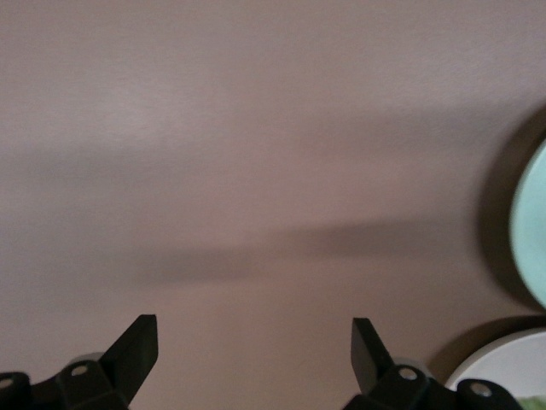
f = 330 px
Q1. At what distance from the camera does the mint-green plate seen at (529,225) appear (centimetres)? Tell me briefly.
A1. Somewhere near 25.0 cm.

Q2. If you stretched a string from the mint-green plate seen at (529,225) straight to the point at (133,194), how long would it be (centimetres)? Tell me briefly.
A2. Best guess: 31.3 cm.

Q3. Please estimate how far the point at (281,20) lies from the point at (162,380). Use centimetres. Tell me briefly.
A3. Close to 33.4 cm.

Q4. Distance of the point at (133,194) from camera < 11 cm? (yes/no)
A4. No.

Q5. Is the point at (281,20) at a shallower depth than the point at (331,279)? (yes/no)
A5. Yes.

